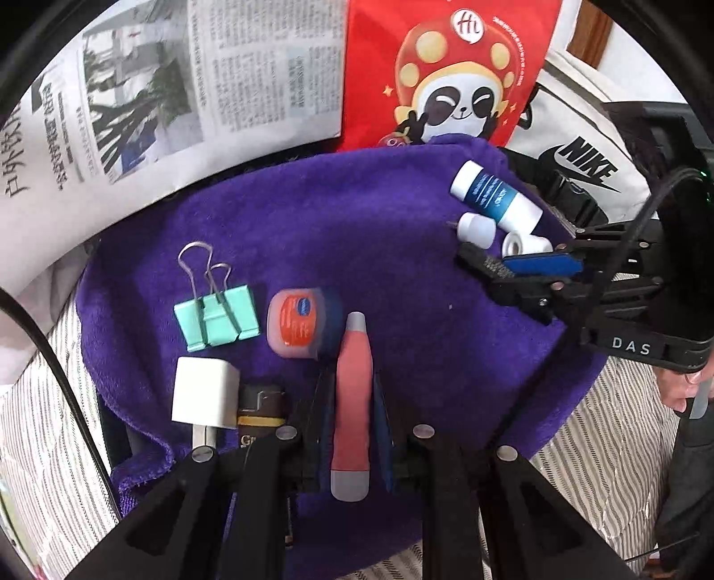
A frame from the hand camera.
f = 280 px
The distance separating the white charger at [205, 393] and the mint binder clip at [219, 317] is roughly 4.2cm.
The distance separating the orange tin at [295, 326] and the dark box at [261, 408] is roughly 4.0cm.
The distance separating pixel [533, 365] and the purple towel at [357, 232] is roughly 14.4cm.
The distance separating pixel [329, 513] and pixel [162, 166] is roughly 19.4cm.
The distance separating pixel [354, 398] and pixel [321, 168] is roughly 14.3cm.
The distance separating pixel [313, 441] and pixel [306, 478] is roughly 1.3cm.
